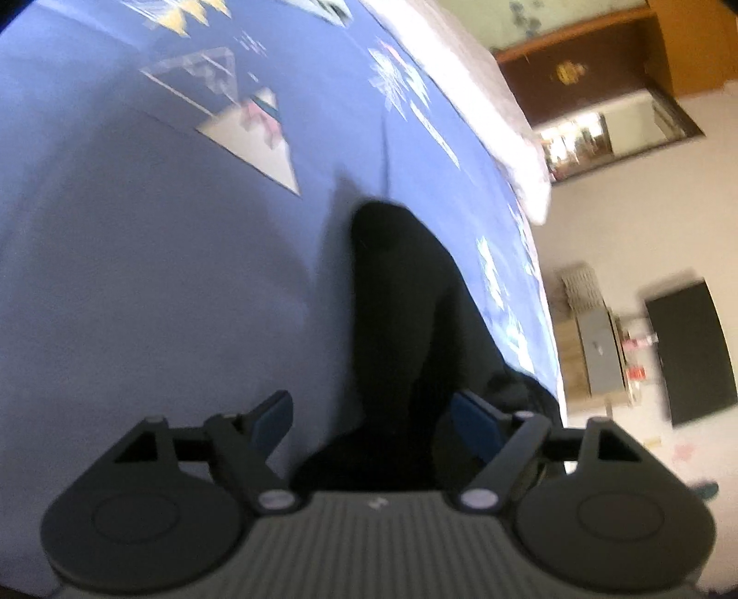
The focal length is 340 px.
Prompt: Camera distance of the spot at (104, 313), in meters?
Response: 0.106 m

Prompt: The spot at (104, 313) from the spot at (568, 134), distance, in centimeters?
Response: 373.0 cm

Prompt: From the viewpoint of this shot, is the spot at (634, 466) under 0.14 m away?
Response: yes

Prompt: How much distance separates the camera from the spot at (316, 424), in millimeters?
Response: 182 mm

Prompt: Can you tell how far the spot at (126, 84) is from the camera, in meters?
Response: 0.122 m

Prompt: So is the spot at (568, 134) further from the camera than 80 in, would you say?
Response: yes

